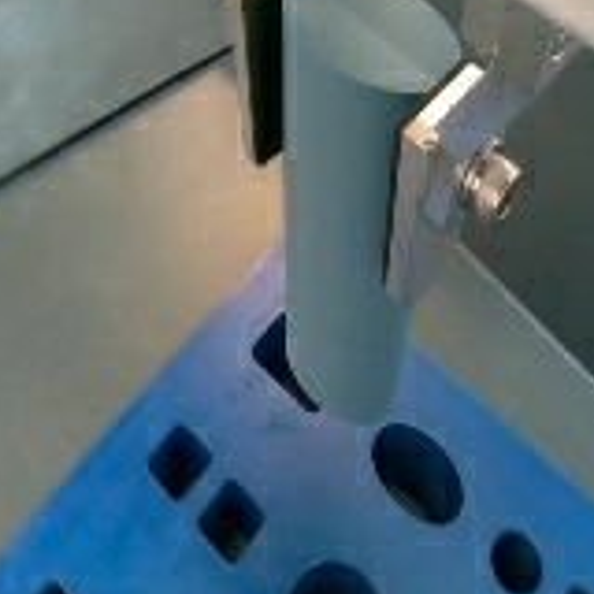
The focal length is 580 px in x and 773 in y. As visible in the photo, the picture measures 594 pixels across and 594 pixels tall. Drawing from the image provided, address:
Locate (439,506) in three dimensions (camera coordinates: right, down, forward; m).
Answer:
(0.072, 0.079, 0.287)

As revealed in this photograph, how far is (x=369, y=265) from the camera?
142 millimetres

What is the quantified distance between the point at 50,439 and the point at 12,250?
11.4cm

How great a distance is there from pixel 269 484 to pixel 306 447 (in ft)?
0.072

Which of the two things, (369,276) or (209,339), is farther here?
(209,339)

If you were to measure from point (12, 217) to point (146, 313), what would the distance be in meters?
0.116

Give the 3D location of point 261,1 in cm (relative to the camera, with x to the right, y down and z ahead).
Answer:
(-0.8, -4.9, 12.8)

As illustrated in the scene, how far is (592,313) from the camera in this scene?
34.3 centimetres

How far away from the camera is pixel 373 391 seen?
0.175 meters

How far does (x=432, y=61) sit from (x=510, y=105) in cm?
1.9

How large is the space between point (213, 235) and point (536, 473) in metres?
0.232

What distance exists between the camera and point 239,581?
24.0 centimetres

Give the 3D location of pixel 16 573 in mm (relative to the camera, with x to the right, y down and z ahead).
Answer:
(-115, 85, 239)

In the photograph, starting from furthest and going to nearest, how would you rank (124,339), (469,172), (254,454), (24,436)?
1. (124,339)
2. (24,436)
3. (254,454)
4. (469,172)

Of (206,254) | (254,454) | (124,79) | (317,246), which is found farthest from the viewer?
(124,79)

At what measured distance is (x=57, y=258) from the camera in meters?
0.382

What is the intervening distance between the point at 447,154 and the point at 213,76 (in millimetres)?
399

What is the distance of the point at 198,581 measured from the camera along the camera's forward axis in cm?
24.0

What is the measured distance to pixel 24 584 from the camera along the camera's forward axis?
0.237 meters

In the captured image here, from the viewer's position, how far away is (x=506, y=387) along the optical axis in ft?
1.135

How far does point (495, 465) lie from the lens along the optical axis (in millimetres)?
267

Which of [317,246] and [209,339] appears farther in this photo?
[209,339]

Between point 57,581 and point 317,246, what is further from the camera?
point 57,581
